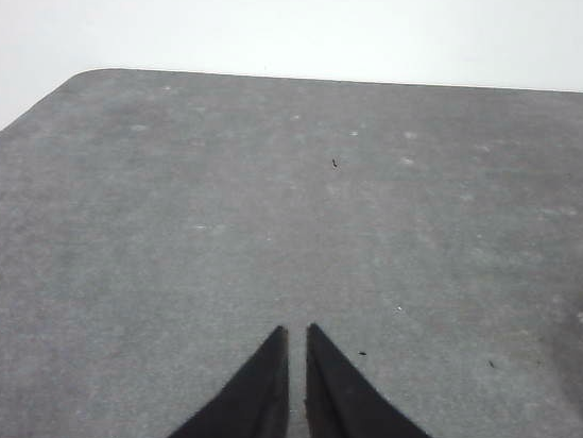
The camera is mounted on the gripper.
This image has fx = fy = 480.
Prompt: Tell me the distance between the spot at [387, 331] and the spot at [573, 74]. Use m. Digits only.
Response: 0.637

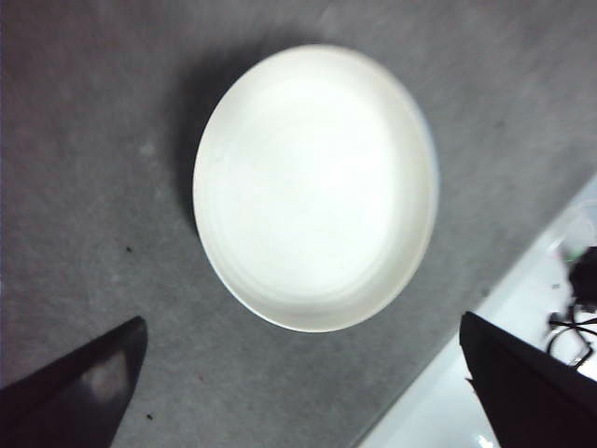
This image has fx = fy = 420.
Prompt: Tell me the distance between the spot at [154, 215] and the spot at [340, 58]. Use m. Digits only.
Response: 0.179

